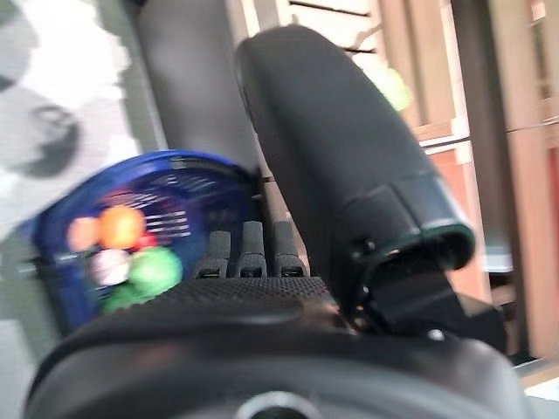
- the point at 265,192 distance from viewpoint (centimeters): 42.2
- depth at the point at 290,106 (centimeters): 7.0
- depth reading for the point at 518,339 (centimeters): 51.0
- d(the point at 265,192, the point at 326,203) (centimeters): 36.3
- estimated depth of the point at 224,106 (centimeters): 46.9
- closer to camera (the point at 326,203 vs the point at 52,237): point at 326,203
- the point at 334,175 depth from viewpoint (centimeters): 6.1
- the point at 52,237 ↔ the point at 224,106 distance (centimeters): 33.2
